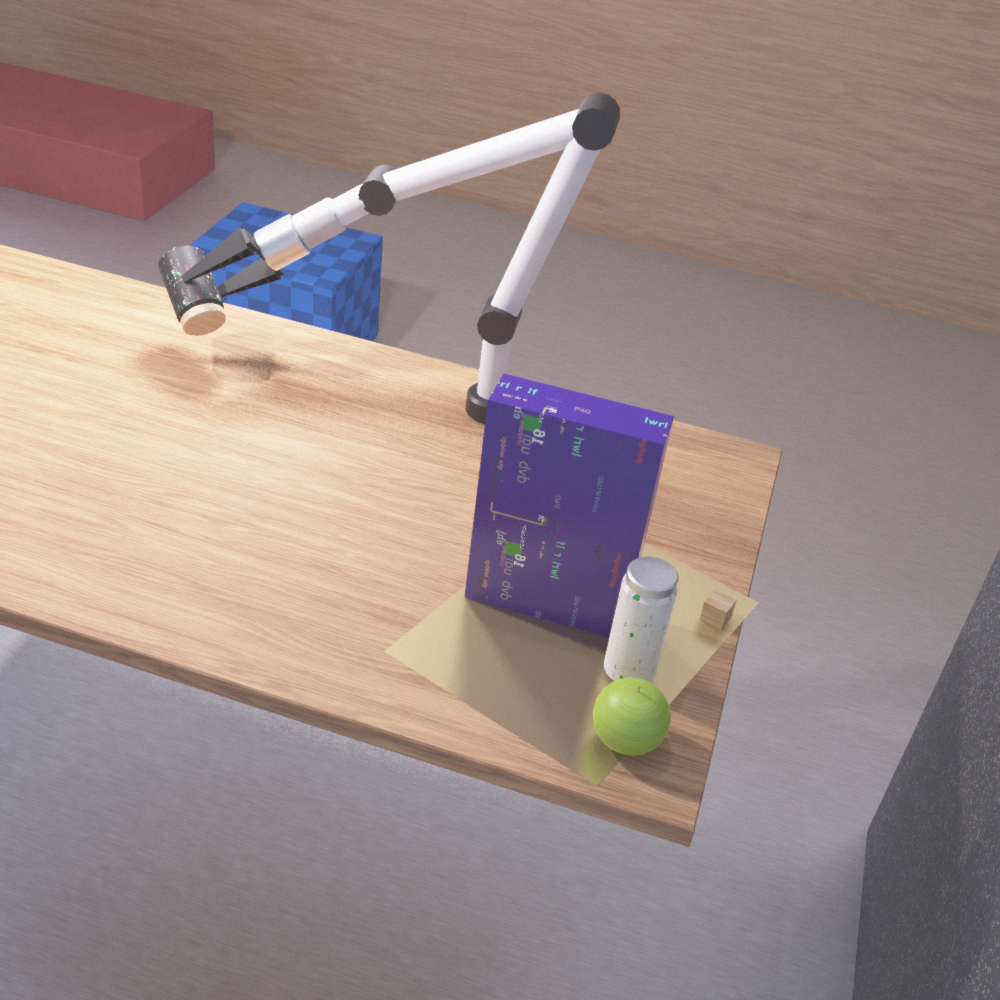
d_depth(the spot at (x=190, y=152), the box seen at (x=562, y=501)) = 2.55m
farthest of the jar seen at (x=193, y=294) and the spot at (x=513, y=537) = the jar seen at (x=193, y=294)
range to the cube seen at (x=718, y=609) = 1.45m
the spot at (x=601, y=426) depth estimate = 1.27m
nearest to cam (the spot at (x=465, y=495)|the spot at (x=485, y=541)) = the spot at (x=485, y=541)
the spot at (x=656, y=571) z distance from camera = 1.30m
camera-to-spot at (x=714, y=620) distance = 1.46m
